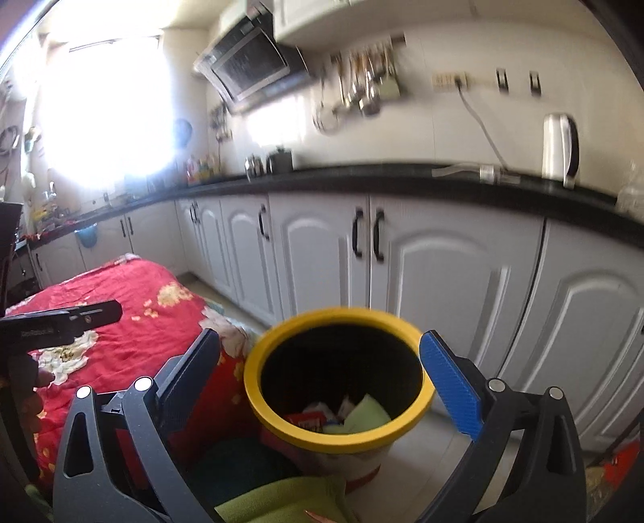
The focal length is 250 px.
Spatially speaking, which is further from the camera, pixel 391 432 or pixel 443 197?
pixel 443 197

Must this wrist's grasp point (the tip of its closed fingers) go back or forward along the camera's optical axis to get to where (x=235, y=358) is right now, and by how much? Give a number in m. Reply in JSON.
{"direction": "forward", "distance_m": 0.186}

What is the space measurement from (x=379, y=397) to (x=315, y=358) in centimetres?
15.0

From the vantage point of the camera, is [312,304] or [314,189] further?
[312,304]

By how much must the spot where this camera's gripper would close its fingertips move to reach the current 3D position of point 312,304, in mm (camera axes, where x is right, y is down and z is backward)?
(-29, 100, -708)

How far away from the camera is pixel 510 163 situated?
2.215ft

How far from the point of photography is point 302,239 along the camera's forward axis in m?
0.77

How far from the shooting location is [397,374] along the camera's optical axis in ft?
1.26

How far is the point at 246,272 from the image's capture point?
3.619 ft

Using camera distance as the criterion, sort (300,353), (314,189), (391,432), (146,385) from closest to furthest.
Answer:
(146,385) < (391,432) < (300,353) < (314,189)

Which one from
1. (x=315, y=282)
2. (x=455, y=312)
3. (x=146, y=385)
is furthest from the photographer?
(x=315, y=282)

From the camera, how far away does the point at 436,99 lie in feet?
2.57

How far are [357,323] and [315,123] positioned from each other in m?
1.17

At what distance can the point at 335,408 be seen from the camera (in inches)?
18.89

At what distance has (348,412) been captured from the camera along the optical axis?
0.46 m

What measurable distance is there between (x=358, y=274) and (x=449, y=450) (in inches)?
25.28

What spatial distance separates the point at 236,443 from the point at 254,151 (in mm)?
1822

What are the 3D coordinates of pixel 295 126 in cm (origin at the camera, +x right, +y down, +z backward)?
(-15.1, -84.2, -133.8)

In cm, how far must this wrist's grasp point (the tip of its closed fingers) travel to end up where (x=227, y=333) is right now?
24.7

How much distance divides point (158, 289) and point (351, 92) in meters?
1.18

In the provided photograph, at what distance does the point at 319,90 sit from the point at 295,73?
0.18 metres

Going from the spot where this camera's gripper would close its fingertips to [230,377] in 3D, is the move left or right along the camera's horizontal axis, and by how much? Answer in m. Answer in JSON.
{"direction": "left", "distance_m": 0.124}

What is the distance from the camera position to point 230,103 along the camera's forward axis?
154.9 cm

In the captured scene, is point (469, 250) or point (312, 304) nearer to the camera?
point (469, 250)

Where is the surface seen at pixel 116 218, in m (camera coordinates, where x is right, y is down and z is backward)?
(-1.433, -0.323, -1.271)

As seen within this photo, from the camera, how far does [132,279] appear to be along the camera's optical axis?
0.48 meters

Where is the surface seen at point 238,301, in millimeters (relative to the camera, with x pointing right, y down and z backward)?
(-450, 206, -1293)
